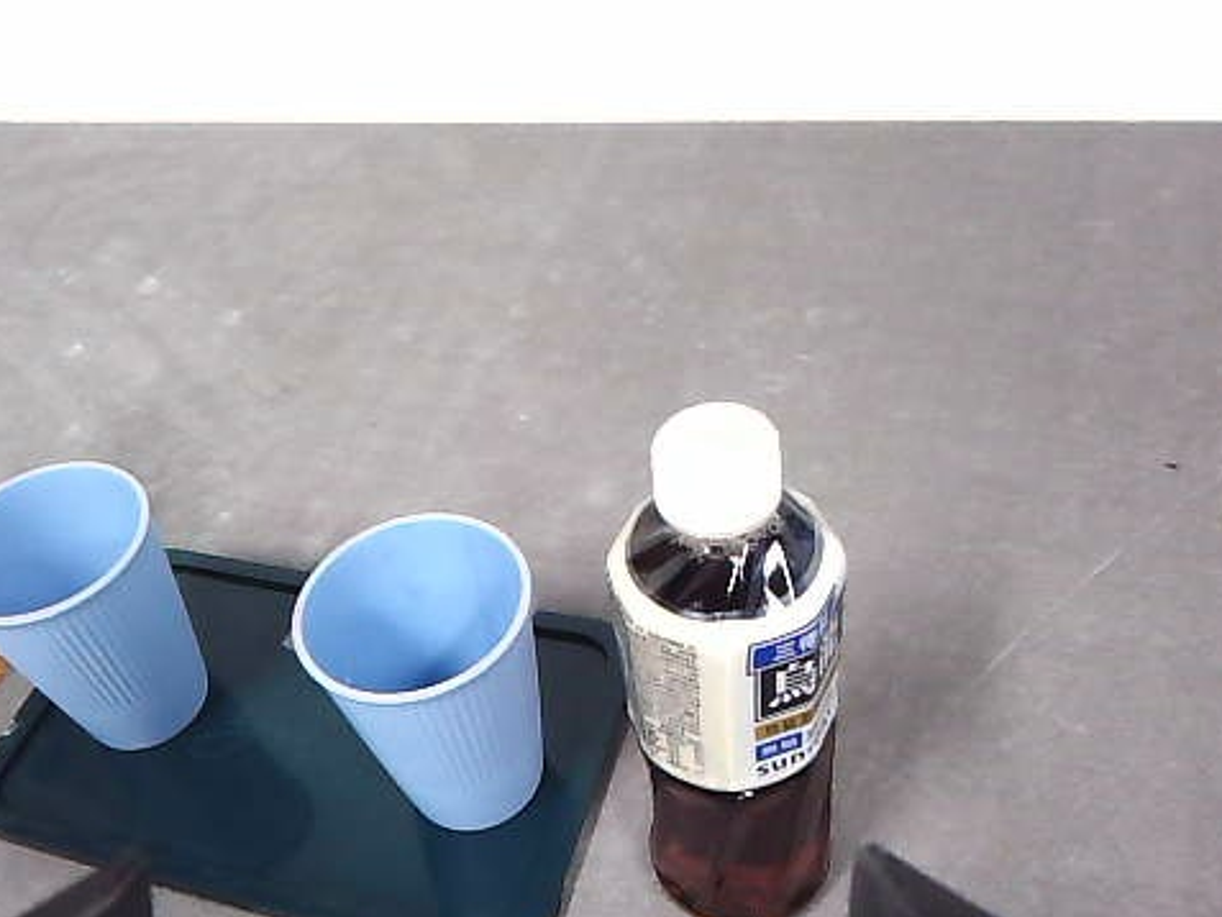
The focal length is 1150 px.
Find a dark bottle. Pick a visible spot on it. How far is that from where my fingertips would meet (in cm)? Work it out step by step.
Where the fingertips would meet: pixel (508, 888), depth ≈ 12.3 cm
Dark bottle: pixel (736, 695), depth ≈ 30.2 cm
Forward = object depth - fingertip depth = 30.2 - 12.3 = 17.9 cm
Right of the fingertips ≈ 6.1 cm
Down from the fingertips ≈ -0.7 cm
Distance = √(forward² + right² + down²) = √(17.9² + 6.1² + (-0.7)²) = 18.9 cm
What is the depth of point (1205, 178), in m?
0.63
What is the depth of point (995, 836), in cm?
41.9
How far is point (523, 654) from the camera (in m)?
0.39
